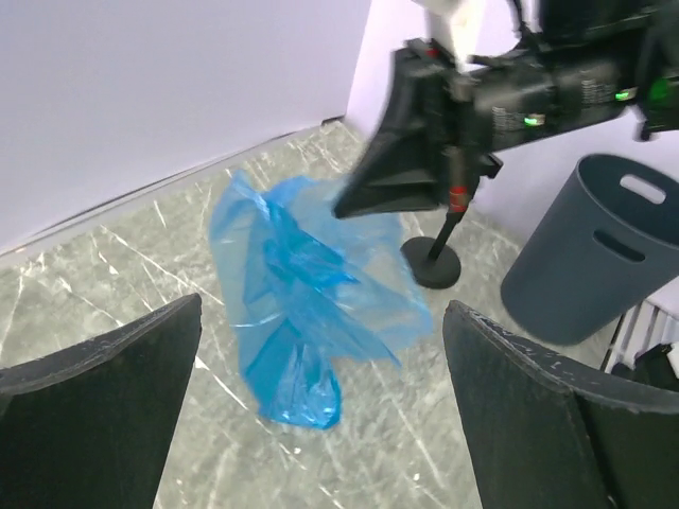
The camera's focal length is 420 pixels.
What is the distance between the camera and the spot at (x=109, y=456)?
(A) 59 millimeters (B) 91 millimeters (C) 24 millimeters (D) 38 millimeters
(B)
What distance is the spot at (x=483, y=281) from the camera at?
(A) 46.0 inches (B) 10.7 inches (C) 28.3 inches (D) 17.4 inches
(C)
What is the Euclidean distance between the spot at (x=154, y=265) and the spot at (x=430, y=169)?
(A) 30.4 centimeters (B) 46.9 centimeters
(B)
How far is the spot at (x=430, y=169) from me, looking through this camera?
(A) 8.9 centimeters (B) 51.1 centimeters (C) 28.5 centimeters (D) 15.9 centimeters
(C)
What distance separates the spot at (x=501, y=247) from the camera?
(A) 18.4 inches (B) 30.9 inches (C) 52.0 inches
(B)
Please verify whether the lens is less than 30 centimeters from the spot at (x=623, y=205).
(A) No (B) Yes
(A)
